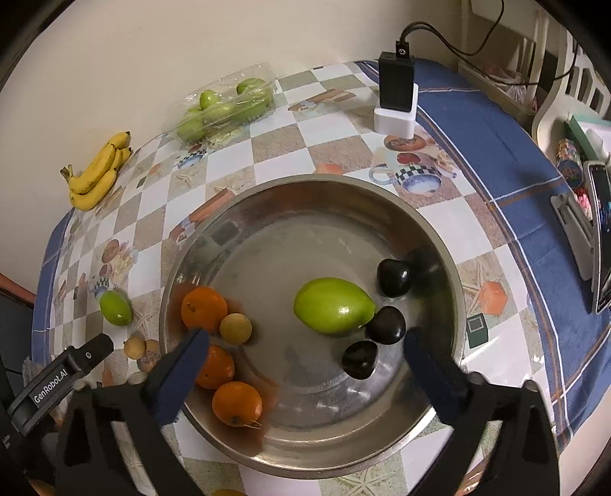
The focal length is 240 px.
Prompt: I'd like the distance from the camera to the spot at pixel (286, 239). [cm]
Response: 20.8 centimetres

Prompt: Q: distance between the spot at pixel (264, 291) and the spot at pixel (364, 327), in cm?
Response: 8.7 centimetres

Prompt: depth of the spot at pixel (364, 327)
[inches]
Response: 6.6 inches

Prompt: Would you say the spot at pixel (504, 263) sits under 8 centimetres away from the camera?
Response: no

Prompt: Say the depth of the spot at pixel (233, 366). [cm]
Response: 16.3 centimetres

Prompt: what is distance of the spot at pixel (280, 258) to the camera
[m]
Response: 0.204 metres

